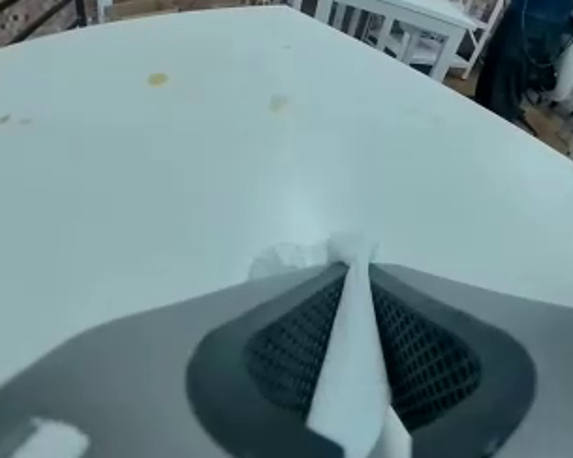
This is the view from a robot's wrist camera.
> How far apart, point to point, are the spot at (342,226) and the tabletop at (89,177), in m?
0.138m
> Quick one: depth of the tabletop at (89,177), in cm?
14.6cm
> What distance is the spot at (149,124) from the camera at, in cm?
17.4cm
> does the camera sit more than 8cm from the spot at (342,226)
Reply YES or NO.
YES
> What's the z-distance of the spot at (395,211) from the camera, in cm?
15.5cm
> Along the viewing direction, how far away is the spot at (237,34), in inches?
10.9in
